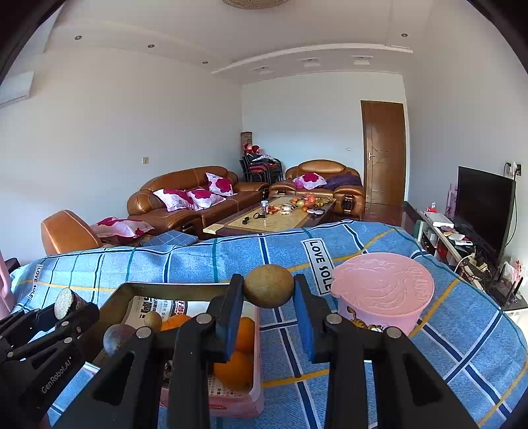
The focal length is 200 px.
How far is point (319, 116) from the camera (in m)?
3.564
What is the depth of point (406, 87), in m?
2.545
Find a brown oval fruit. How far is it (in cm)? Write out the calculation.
Pixel: (268, 285)
Opposite edges: (268, 264), (268, 308)
Apparent size = 308 - 264 = 44 px
Actual size: about 2.5 cm
Distance from the camera = focal length * actual size / apparent size = 200 * 2.5 / 44 = 11.4 cm
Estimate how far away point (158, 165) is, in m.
2.494
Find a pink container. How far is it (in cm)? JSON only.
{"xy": [382, 291], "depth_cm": 15.0}
